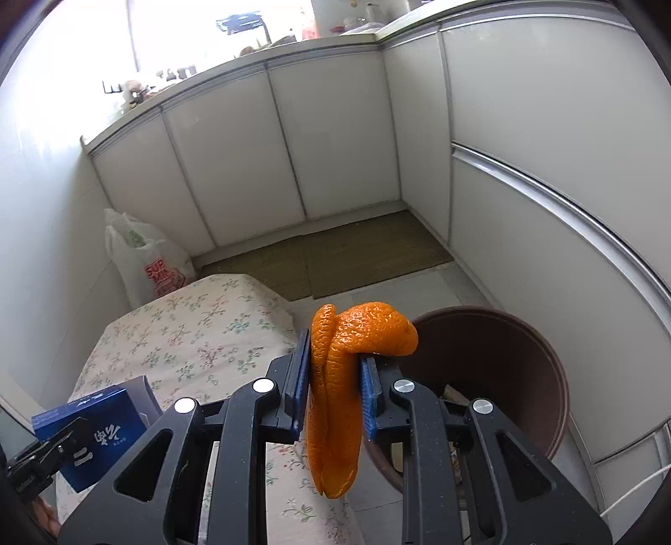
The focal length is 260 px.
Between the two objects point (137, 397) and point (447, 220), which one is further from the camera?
point (447, 220)

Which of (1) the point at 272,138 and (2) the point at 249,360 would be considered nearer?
(2) the point at 249,360

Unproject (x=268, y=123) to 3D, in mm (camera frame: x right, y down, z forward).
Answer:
(-233, -516, 765)

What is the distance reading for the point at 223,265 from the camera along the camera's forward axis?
3.437 feet

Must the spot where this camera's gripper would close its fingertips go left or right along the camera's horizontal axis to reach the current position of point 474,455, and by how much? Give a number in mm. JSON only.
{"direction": "right", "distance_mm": 37}

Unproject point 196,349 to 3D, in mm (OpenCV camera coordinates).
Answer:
(-243, 132, 392)

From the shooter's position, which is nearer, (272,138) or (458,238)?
(458,238)

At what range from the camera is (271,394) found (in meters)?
0.07

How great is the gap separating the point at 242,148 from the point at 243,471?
0.95 metres

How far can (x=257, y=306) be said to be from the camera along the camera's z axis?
1.529ft

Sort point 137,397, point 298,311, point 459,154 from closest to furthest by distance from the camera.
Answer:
point 137,397 < point 459,154 < point 298,311

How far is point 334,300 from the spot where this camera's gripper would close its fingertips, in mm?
661

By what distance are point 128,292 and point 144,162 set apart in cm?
51.2

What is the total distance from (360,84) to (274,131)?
0.35 metres

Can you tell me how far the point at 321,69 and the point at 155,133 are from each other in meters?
0.63

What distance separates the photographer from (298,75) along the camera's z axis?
0.68m

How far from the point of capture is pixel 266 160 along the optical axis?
848 mm

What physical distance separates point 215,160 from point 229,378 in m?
0.78

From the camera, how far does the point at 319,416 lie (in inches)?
3.59

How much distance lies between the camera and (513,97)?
281 mm

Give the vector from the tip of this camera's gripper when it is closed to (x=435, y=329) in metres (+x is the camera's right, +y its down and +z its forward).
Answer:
(0.135, 0.040, 0.203)

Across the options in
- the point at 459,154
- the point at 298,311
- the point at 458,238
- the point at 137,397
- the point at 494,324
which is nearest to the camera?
the point at 137,397

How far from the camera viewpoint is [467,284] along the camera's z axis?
2.379ft

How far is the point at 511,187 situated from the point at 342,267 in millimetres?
614

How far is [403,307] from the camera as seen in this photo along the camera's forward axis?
2.354 feet

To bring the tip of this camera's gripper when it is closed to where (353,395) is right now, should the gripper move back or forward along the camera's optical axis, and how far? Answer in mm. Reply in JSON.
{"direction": "back", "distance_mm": 36}

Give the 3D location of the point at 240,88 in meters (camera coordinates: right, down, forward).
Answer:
(-0.322, -0.624, 0.664)
